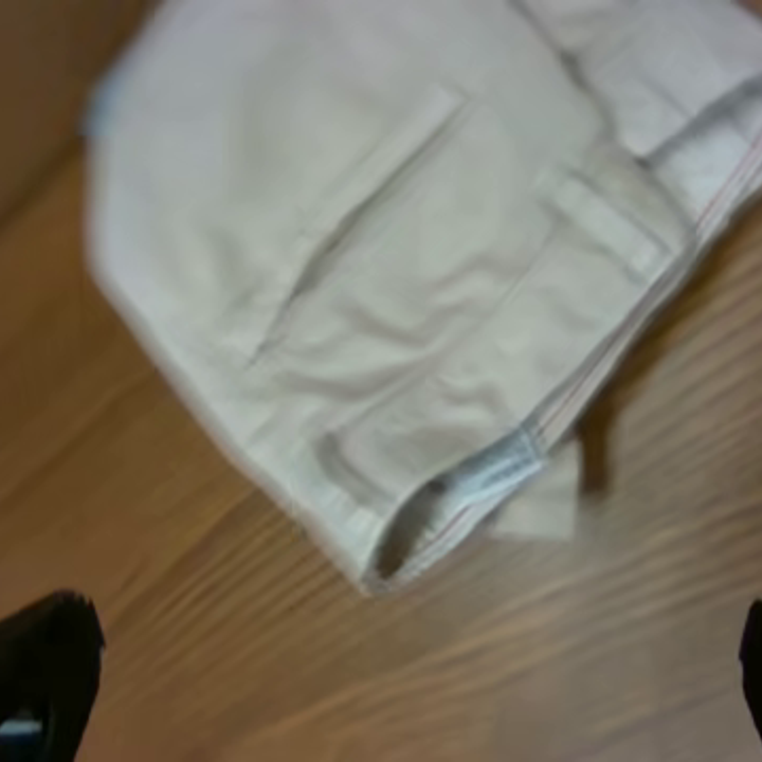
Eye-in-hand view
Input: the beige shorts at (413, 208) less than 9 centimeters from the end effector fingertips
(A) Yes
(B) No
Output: (B)
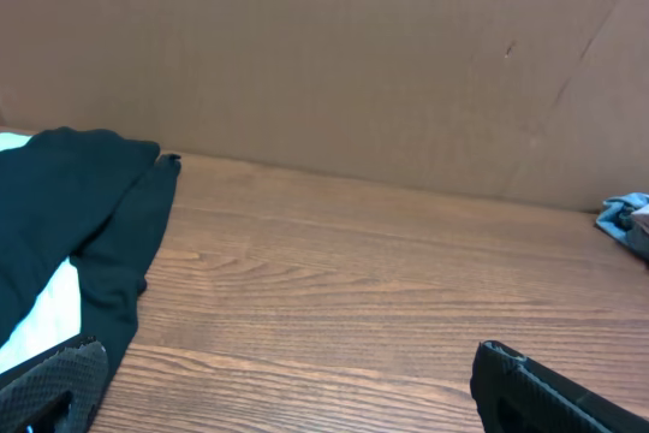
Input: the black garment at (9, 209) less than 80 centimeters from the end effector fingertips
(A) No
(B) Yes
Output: (B)
